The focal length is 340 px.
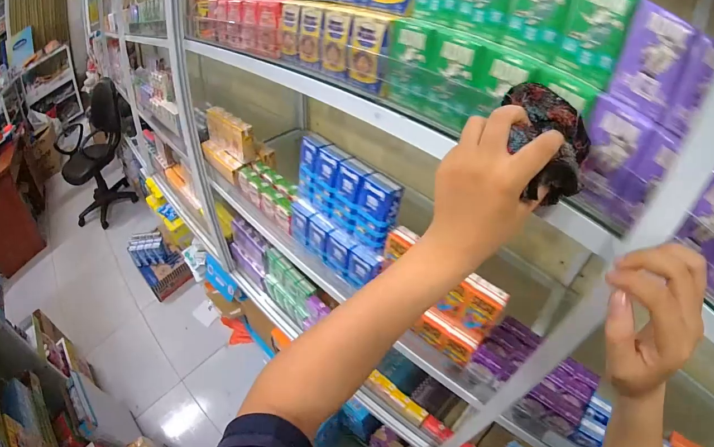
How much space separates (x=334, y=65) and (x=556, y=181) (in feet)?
0.91

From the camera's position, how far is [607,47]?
6.94 inches

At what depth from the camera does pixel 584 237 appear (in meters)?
0.24

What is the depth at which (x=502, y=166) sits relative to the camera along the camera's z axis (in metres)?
0.21

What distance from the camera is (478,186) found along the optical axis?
0.22 m

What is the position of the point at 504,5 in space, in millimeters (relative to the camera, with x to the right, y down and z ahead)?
(112, -186, 224)

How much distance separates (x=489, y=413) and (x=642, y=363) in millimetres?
398

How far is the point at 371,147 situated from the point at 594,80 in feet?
2.32

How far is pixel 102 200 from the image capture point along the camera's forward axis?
82.33 inches

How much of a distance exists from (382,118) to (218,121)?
58.3cm

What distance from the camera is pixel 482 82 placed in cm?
25.8

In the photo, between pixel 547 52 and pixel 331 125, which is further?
pixel 331 125

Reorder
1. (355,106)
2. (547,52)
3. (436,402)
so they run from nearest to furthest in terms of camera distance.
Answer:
(547,52) < (355,106) < (436,402)

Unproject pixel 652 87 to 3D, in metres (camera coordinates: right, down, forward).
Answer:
(0.202, -0.106, 0.162)

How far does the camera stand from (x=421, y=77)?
29.9 centimetres

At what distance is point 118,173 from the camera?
216.8 centimetres

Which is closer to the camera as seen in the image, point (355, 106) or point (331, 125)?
point (355, 106)

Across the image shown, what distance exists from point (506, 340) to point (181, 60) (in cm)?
86.4

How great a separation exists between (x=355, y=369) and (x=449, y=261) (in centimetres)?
11.4

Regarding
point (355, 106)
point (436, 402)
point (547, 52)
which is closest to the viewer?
point (547, 52)

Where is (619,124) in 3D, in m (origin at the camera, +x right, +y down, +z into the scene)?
(0.184, -0.078, 0.187)

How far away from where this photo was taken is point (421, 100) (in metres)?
0.32
